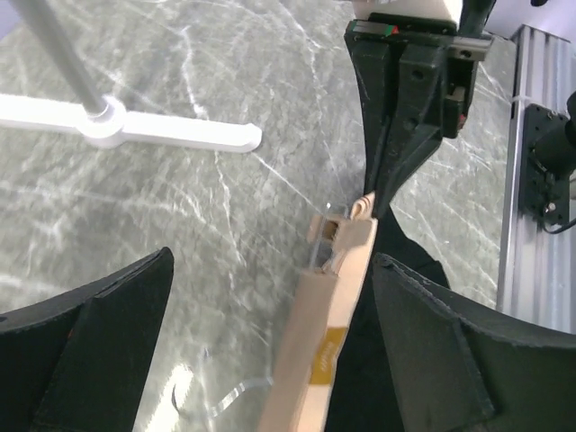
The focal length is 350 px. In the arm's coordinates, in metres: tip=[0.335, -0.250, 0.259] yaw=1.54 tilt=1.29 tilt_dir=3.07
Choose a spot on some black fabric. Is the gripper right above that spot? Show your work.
Black fabric: pixel (363, 400)
Going straight down, the gripper lands at: (249, 325)
Offset right in the image ≈ 0.118 m
Offset up in the image ≈ -0.072 m
Image right, in the arm's axes = (cos(yaw), sin(yaw)) = (cos(1.54), sin(1.54)) = (0.031, 1.000)
Image up, in the arm's axes = (-sin(yaw), cos(yaw)) = (-1.000, 0.031)
Move = offset right × image right + offset up × image up = 0.118 × (0.031, 1.000) + (-0.072) × (-1.000, 0.031) = (0.076, 0.116) m
New position = tip + move = (0.335, -0.250) + (0.076, 0.116) = (0.411, -0.134) m
Distance to move = √(0.076² + 0.116²) = 0.139 m
Lined up (within 0.02 m)? 0.139 ≥ 0.02, so no
